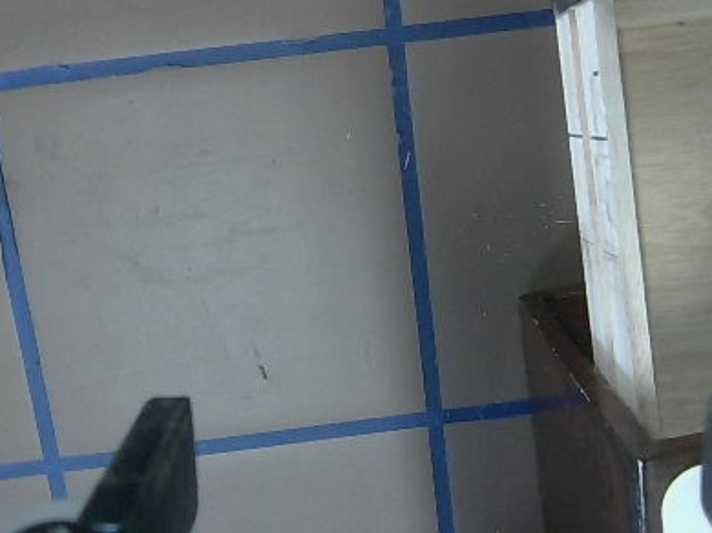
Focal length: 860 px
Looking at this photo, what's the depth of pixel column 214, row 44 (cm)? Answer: I'd estimate 48.2 cm.
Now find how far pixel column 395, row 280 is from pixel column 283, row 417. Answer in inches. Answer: Roughly 4.4 in.
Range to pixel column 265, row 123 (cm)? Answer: Around 49.3 cm.
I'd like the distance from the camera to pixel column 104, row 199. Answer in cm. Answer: That's 50.4 cm.
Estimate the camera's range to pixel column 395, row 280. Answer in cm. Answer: Its depth is about 51.8 cm.
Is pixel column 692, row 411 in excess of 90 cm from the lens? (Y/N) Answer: N
